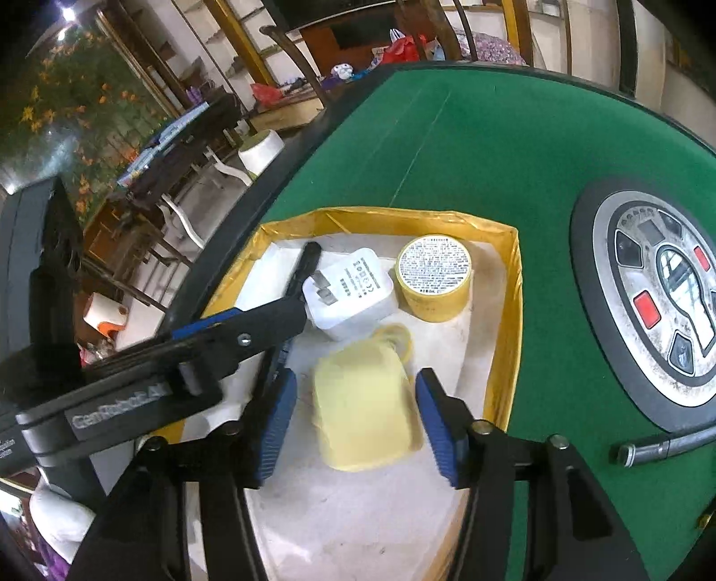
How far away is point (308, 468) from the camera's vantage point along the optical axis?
5.35 inches

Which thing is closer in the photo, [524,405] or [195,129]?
[524,405]

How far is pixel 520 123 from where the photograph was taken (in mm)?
223

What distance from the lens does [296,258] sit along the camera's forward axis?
0.203m

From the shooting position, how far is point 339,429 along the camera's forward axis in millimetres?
115

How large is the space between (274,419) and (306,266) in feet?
0.412

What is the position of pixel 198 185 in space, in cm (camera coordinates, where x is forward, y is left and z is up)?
(220.8, 156.1, 113.7)

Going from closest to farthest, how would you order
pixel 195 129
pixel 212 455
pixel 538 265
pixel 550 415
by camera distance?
pixel 212 455 < pixel 550 415 < pixel 538 265 < pixel 195 129

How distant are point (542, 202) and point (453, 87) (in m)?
0.277

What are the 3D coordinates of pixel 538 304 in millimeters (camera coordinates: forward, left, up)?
(142, -111, -2)

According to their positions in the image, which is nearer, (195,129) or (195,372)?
(195,372)

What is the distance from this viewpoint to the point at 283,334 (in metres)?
0.118

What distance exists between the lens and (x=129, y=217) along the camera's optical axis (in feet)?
4.588

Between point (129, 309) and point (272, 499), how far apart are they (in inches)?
94.95

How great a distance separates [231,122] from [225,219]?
4.777 feet

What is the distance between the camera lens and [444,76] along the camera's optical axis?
0.331 metres

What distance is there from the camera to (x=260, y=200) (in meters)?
0.285
